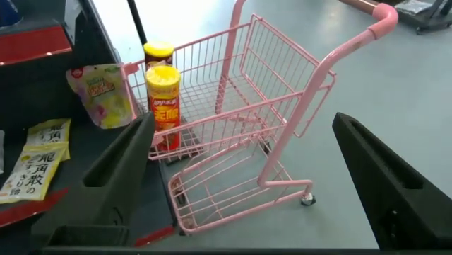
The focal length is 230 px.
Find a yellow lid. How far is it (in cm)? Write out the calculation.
Position in the image: (157, 49)
Endpoints: (144, 49), (173, 49)
Span in pixels = 173 - 144 = 29 px
Physical span ~ 6.5 cm
Depth = focal length * physical span / span in pixels = 230 * 6.5 / 29 = 51.6 cm
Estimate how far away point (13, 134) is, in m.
0.77
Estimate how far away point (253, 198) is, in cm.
115.9
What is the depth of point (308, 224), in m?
1.11
